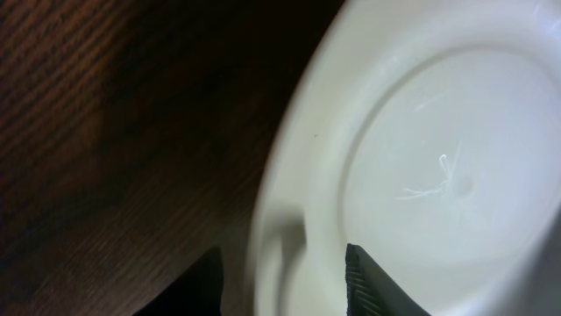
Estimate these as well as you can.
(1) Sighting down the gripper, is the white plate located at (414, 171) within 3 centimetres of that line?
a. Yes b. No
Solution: b
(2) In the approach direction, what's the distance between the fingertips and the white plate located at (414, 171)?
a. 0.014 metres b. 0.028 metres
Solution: b
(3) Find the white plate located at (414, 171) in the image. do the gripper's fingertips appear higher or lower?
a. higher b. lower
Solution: b
